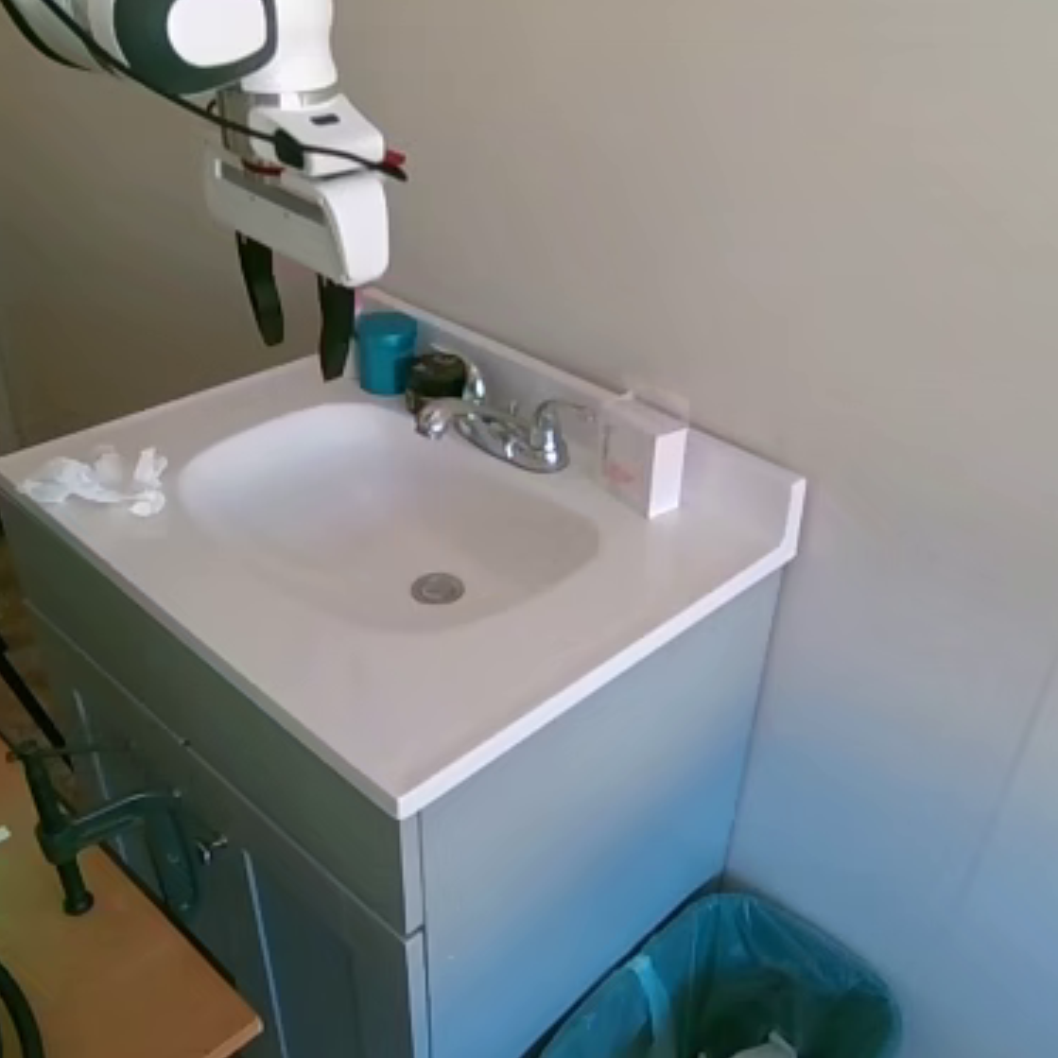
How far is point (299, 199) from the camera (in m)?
0.815
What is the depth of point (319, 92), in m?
0.781
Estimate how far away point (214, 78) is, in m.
0.710
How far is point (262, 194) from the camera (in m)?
0.844
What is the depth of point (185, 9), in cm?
67.4
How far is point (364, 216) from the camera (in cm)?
79.1
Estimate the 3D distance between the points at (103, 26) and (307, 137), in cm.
13.9
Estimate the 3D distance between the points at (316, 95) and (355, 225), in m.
0.093
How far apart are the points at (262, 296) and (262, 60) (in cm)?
22.4
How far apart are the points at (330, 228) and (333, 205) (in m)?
0.024
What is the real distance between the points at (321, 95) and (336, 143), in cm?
4.8
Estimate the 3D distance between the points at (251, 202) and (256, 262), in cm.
5.6
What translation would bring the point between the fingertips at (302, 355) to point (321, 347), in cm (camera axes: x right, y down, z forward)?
2.7, 0.3, -4.7
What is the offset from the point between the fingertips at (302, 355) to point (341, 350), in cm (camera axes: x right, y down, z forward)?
4.1, 0.4, -3.9
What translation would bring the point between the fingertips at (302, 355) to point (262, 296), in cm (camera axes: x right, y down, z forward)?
-3.1, -4.8, -0.7
